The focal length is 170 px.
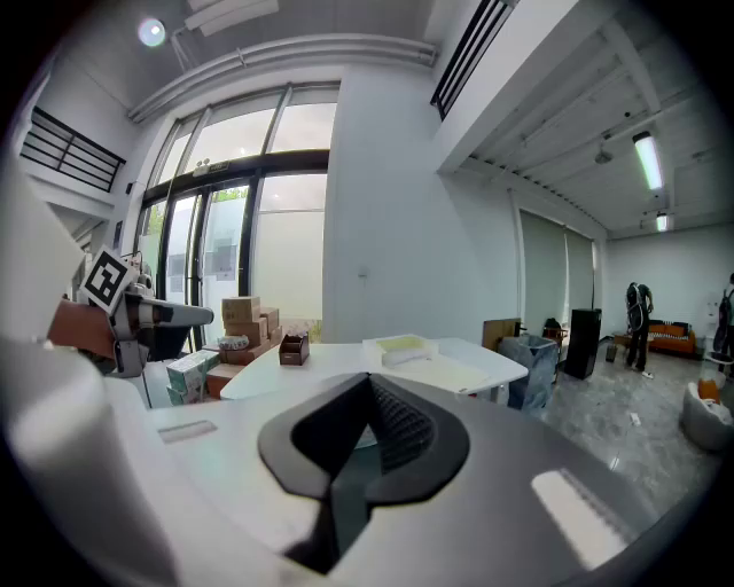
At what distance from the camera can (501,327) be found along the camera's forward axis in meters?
1.72

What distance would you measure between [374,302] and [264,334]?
0.99 meters

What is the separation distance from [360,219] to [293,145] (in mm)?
1497

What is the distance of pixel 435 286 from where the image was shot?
5.442 ft

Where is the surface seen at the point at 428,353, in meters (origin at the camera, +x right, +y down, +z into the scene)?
(0.291, 0.320, 0.817)

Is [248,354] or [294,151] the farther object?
[294,151]

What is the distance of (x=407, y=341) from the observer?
96.2cm

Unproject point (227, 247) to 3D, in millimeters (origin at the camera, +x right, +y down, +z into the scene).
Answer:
(-1744, -526, 1735)

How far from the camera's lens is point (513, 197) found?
1.75 m

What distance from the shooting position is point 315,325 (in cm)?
188.1

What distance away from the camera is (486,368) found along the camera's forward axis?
617 millimetres

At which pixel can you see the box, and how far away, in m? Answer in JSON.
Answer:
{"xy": [401, 345], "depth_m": 0.946}

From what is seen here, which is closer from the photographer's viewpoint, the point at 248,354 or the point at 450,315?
the point at 248,354

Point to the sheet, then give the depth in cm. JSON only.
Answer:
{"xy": [450, 370], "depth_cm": 62.8}

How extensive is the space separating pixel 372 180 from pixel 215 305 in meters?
2.36

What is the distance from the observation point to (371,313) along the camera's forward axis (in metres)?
1.59

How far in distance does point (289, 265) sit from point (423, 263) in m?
1.45

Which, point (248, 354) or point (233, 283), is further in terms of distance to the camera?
point (233, 283)

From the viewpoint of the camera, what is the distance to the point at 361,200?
5.152 feet
